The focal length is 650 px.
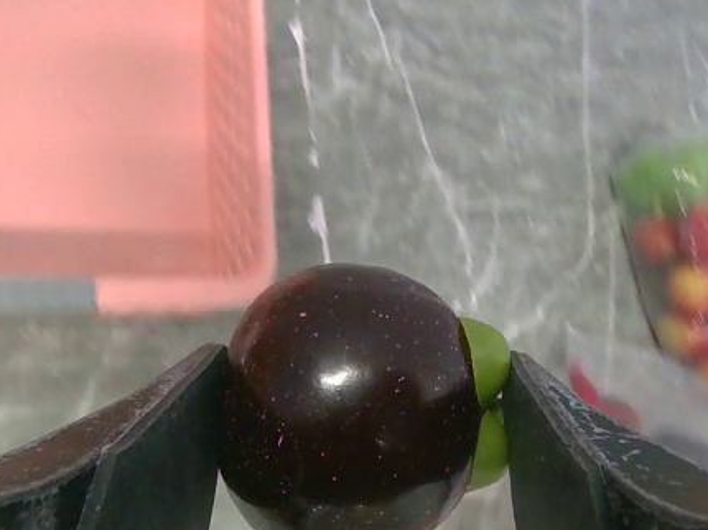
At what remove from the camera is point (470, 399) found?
131 mm

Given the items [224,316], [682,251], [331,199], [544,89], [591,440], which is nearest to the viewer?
[591,440]

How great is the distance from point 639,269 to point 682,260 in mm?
37

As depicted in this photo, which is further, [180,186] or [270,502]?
[180,186]

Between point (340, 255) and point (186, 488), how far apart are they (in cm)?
25.1

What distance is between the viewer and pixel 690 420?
0.414 metres

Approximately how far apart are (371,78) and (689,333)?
26.1cm

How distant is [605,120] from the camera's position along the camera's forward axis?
481 mm

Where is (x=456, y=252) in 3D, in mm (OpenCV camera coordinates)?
(63, -7, 392)

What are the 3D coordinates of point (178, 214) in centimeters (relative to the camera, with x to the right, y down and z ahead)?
(-8.7, -2.5, 32.9)

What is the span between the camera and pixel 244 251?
0.275 meters

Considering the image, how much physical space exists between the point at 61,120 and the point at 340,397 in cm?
26.4

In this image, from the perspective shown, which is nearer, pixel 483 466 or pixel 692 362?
pixel 483 466

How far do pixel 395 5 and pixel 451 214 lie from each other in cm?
14.9

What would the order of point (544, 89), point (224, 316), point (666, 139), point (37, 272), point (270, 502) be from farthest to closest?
point (666, 139) > point (544, 89) > point (224, 316) > point (37, 272) > point (270, 502)

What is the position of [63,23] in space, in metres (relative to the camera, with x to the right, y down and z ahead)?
(-0.146, -0.121, 0.336)

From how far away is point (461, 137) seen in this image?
1.382 feet

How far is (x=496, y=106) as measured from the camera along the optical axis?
1.447 ft

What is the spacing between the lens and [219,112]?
32.5 centimetres

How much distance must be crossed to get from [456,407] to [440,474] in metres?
0.013

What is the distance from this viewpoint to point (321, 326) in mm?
124

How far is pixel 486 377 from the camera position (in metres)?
0.138

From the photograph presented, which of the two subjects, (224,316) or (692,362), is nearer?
(224,316)
